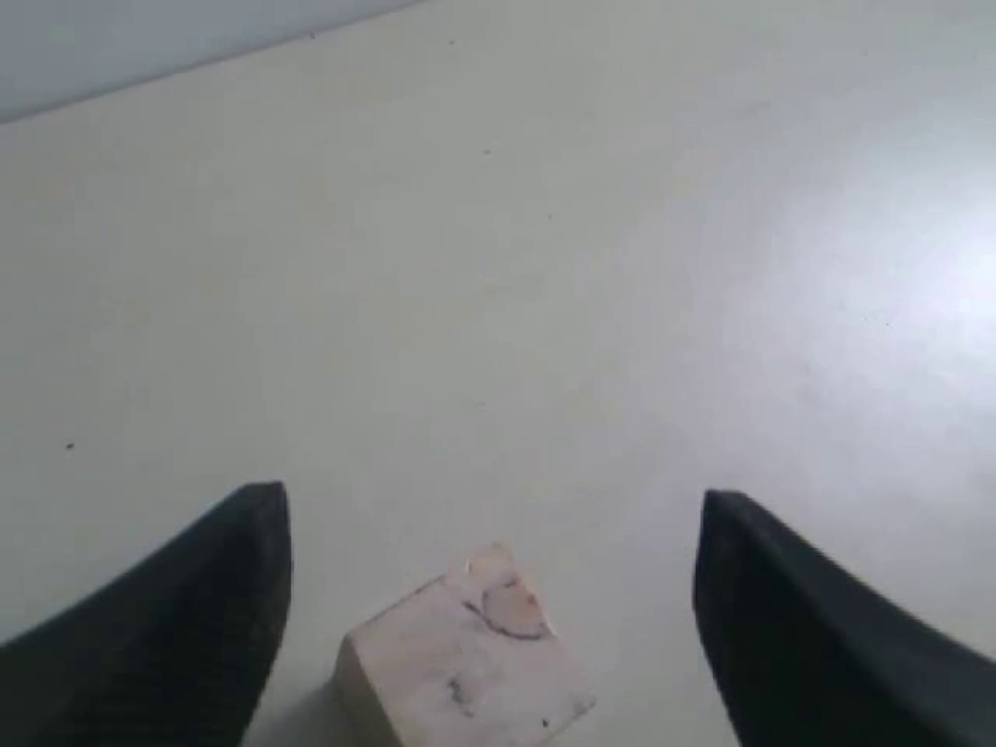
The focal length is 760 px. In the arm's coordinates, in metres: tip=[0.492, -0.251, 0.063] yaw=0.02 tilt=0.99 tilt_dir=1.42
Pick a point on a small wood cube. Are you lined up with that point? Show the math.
Small wood cube: pixel (466, 669)
Going straight down, the gripper lands at: (451, 617)
Offset right in the picture ≈ 0.003 m
Offset up in the picture ≈ -0.010 m
Picture right, in the arm's axes = (cos(yaw), sin(yaw)) = (cos(0.02), sin(0.02)) = (1.000, 0.020)
Picture up, in the arm's axes = (-sin(yaw), cos(yaw)) = (-0.020, 1.000)
Move = offset right · picture right + offset up · picture up = 0.003 · (1.000, 0.020) + (-0.010) · (-0.020, 1.000) = (0.003, -0.010) m
New position = tip + move = (0.492, -0.251) + (0.003, -0.010) = (0.495, -0.261) m
Length of the move = √(0.003² + (-0.010)²) = 0.010 m
Lined up (within 0.02 m)? 0.010 < 0.02, so yes
